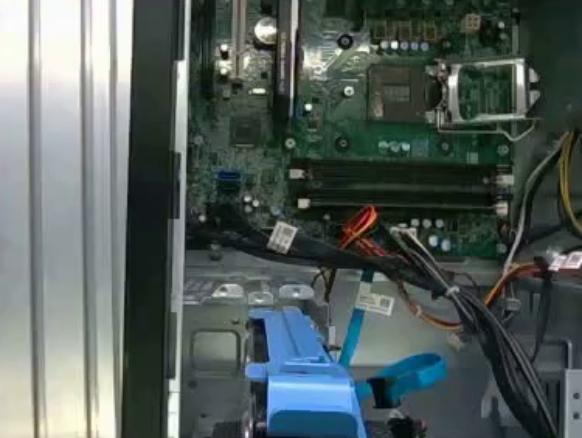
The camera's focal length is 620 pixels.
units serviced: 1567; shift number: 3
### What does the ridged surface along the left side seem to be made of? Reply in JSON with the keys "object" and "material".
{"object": "ridged surface on the left", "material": "metal"}

### Compute the depth of the blue caddy seen at (308, 417) in camera coordinates.
about 12 cm

### Can you estimate how far point (471, 33) is from point (159, 59)?
about 26 cm

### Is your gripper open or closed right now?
I can't tell, because I can't clearly make out my gripper's fingers in this view.

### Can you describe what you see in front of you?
I'm looking into an open computer case with a green circuit board at the top, where the processor socket's metal frame is raised. Bundles of dark, orange and yellow cables run across the middle and right side. Below them are a blue plastic part and a blue strap, and a ridged silvery surface lies along the left.

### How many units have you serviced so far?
I have serviced 1567 units so far.

